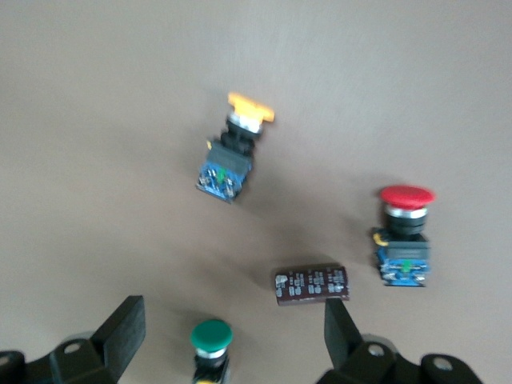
the green button at pixel <212, 337> horizontal side vs hand: Left.
wrist frame vert delta from the tool axis to the green button at pixel <212, 337>: 0.085 metres down.
tool tip to the green button at pixel <212, 337> along axis: 0.109 metres.
